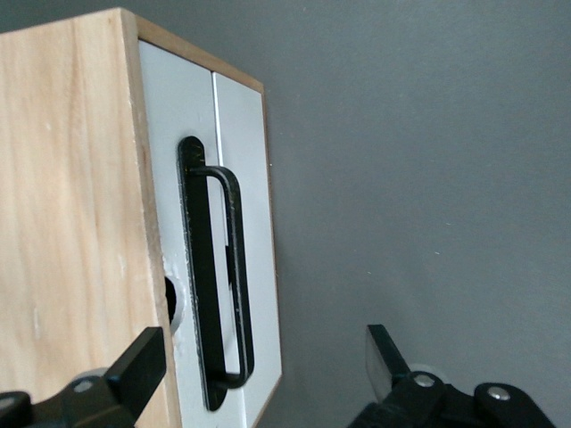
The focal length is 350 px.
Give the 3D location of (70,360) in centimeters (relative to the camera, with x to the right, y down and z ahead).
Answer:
(-14.6, 9.6, 23.1)

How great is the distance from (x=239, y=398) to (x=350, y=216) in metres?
0.209

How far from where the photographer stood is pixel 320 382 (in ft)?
1.377

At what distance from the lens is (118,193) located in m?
0.196

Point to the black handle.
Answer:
(227, 267)

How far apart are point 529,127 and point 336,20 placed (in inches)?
8.33

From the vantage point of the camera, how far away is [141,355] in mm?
128

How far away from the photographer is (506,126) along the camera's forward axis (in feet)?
1.050

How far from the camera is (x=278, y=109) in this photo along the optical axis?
0.380m

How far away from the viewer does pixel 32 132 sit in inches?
8.23

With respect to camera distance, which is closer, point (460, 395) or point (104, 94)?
point (460, 395)

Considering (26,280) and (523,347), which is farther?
(523,347)

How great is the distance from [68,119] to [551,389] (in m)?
0.477

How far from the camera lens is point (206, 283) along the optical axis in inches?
9.93

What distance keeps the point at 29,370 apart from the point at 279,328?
251 millimetres

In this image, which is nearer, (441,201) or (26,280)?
(26,280)

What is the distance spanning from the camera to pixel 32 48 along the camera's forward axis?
199 millimetres

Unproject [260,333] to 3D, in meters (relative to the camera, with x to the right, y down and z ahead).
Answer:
(-0.028, 0.120, 0.360)
